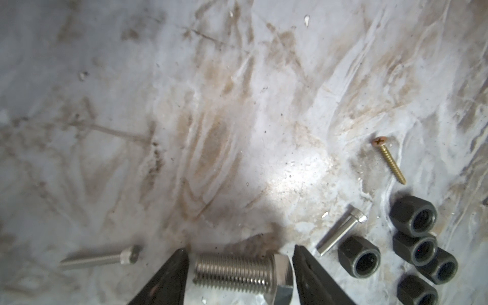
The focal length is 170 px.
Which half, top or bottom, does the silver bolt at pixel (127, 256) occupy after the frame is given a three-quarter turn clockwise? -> Bottom.
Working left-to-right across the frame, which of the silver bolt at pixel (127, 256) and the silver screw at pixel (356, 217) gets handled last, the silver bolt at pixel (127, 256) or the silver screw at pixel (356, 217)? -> The silver screw.
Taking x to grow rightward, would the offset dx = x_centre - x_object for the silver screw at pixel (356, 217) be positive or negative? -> Negative.
